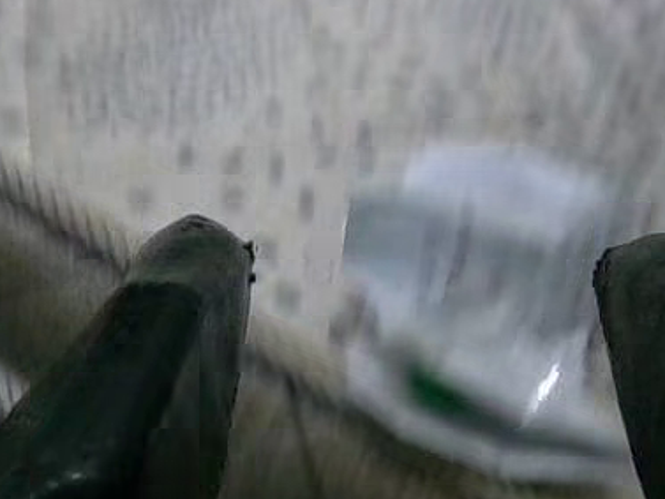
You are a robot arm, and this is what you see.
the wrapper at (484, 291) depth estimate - 183 millimeters
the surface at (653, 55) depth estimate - 285 millimeters
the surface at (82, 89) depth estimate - 243 millimeters
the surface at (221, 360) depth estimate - 82 millimeters
